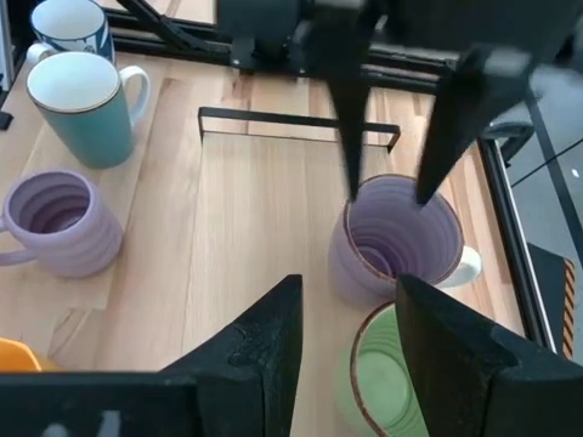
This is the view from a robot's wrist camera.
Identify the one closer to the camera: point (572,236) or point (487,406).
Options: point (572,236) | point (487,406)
point (487,406)
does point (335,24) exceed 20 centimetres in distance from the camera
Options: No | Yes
No
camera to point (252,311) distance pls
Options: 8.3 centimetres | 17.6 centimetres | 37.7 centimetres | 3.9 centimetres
8.3 centimetres
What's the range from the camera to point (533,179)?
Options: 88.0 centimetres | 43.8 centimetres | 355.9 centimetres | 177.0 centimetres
177.0 centimetres
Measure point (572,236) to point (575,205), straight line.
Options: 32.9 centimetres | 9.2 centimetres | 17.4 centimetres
17.4 centimetres
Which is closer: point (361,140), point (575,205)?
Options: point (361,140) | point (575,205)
point (361,140)
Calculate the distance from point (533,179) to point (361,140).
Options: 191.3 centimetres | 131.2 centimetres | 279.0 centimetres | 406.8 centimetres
191.3 centimetres
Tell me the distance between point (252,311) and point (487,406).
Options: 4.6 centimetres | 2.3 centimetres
4.6 centimetres
